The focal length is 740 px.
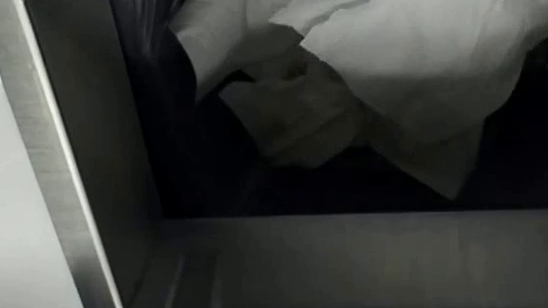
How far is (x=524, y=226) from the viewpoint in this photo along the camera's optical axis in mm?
336

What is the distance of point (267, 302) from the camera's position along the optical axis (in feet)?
1.077

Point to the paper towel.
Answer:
(432, 39)

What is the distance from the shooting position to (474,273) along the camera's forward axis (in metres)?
0.322

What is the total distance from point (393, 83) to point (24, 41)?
142mm

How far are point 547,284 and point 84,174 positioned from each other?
20.0 cm

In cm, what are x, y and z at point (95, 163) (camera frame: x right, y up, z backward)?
(-7.6, -0.4, -31.4)

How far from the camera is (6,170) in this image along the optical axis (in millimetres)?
307

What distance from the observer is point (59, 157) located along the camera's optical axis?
296 millimetres

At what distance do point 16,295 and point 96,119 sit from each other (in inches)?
4.00

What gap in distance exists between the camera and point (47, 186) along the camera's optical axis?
0.999ft

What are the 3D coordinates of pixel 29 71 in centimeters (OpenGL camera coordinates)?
(-9.1, 3.0, -27.5)

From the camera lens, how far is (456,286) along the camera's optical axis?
0.318 m

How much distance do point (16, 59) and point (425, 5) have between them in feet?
0.496

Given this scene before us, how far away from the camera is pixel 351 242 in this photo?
1.142ft
